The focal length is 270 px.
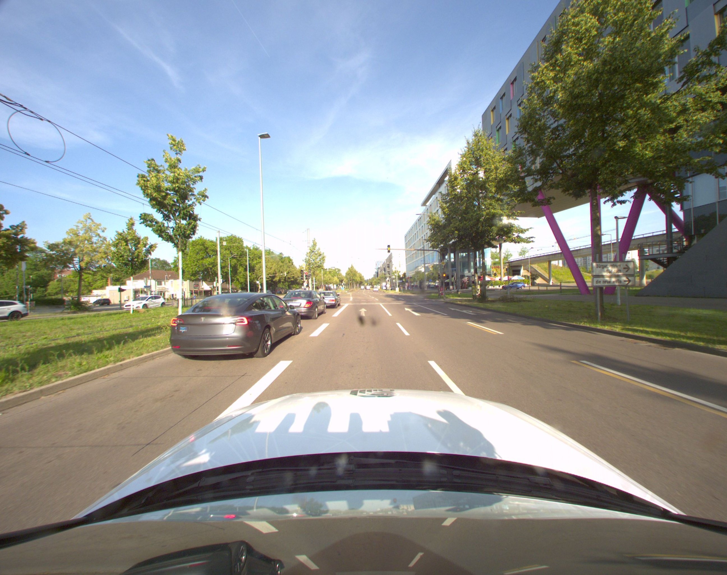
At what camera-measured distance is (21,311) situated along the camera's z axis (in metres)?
20.2

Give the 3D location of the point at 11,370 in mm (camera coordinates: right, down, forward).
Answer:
(-5926, 1385, 4516)

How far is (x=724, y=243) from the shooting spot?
14956mm

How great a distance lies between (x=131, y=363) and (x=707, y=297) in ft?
86.7

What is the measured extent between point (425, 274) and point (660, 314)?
54.2 m

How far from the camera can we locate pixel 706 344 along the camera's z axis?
6.16 meters

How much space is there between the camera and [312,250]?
31.6 m

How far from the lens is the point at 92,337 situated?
924 centimetres

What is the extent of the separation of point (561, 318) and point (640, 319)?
246cm

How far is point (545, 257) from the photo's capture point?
204 feet

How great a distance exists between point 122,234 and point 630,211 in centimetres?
3988

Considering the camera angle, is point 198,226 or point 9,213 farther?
point 9,213

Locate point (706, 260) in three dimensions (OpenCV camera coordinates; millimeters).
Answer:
(19660, -1479, 15839)

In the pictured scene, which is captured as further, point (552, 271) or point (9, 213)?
point (552, 271)

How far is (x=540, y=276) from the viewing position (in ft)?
217

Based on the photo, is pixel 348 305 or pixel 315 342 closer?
pixel 315 342

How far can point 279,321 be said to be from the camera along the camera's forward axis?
6990mm

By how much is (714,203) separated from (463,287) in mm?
48219

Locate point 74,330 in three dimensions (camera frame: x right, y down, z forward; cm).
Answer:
(-1235, 183, 1142)

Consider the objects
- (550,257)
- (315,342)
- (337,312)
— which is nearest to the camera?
(315,342)

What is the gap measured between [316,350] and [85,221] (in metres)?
41.1

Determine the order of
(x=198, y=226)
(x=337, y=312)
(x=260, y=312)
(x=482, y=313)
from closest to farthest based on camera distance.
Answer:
(x=260, y=312), (x=198, y=226), (x=482, y=313), (x=337, y=312)

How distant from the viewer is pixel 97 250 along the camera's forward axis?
30192mm
